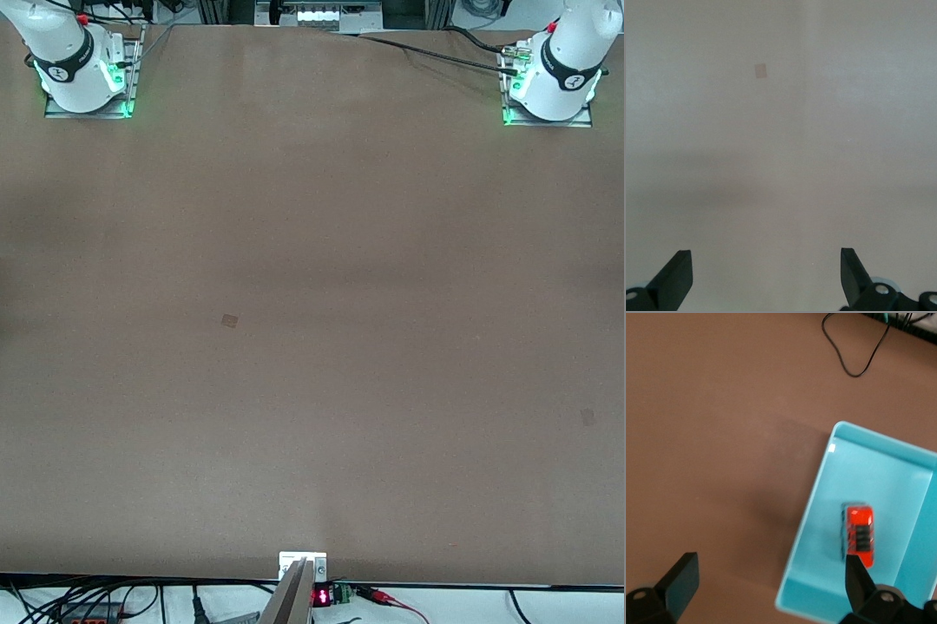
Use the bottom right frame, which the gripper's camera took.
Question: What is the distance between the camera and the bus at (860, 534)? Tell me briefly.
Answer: The camera is 44 centimeters from the bus at (860, 534).

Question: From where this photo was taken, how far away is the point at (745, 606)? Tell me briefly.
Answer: 50 centimeters, roughly.

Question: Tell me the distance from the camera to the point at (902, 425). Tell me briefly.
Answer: Depth: 49 centimeters.

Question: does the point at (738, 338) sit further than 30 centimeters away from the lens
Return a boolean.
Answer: True

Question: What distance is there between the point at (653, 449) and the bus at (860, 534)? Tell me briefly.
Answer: approx 43 centimeters

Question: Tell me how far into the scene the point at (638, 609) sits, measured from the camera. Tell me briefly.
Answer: Approximately 10 centimeters.

